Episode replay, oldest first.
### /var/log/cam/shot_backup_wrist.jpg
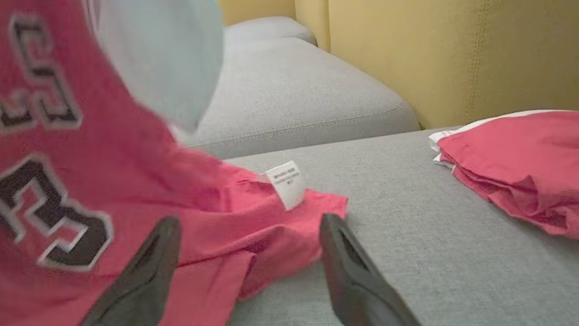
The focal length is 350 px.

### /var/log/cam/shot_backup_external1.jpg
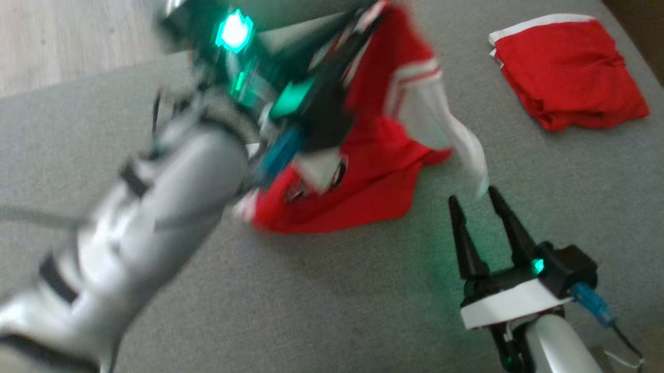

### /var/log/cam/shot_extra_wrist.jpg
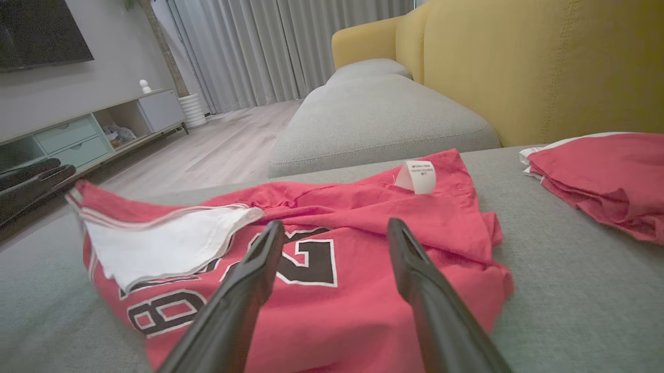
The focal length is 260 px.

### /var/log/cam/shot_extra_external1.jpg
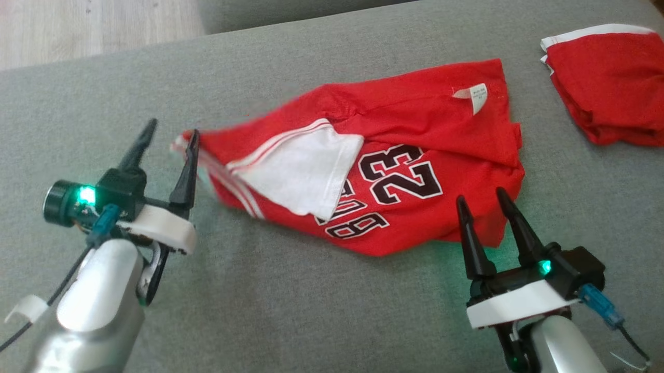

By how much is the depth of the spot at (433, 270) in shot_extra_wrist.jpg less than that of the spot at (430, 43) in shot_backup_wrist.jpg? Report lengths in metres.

0.554 meters

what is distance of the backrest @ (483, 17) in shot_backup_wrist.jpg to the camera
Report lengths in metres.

0.523 meters

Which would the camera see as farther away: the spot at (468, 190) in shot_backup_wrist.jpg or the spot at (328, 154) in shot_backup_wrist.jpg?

The spot at (328, 154) in shot_backup_wrist.jpg

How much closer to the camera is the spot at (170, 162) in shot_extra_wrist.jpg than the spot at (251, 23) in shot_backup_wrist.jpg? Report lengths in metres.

0.319 meters

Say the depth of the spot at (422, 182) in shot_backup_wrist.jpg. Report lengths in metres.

0.312 meters

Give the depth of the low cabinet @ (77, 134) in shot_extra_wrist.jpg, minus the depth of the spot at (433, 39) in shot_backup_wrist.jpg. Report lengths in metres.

1.074 meters

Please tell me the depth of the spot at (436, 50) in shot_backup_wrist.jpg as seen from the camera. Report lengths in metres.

0.611 meters

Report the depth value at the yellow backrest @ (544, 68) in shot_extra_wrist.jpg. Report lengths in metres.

0.433 meters

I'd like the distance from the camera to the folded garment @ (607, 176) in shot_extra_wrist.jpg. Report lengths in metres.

0.206 meters

